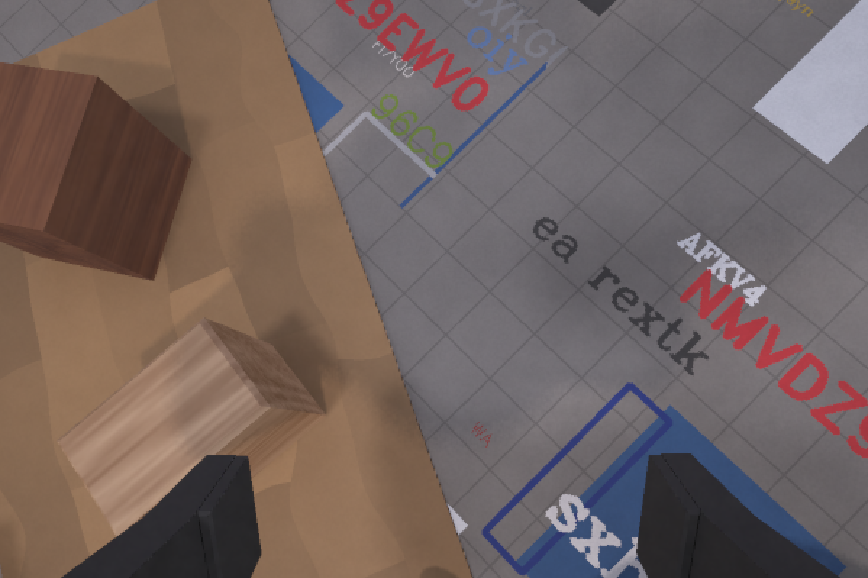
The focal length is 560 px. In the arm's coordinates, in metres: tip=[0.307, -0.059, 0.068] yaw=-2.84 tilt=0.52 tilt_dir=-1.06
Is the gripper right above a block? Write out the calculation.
Block: pixel (187, 419)
Spot straight below the gripper: (475, 481)
Gap right in the image ≈ -0.067 m
Gap up in the image ≈ 0.018 m
Image right, in the arm's axes = (cos(yaw), sin(yaw)) = (cos(-2.84), sin(-2.84)) = (-0.955, -0.297)
Image up, in the arm's axes = (-sin(yaw), cos(yaw)) = (0.297, -0.955)
Move = gap right × image right + gap up × image up = -0.067 × (-0.955, -0.297) + 0.018 × (0.297, -0.955) = (0.069, 0.003) m
New position = tip + move = (0.307, -0.059) + (0.069, 0.003) = (0.376, -0.056) m
Length of the move = √(0.069² + 0.003²) = 0.069 m
Lined up (within 0.02 m)? 0.069 ≥ 0.02, so no
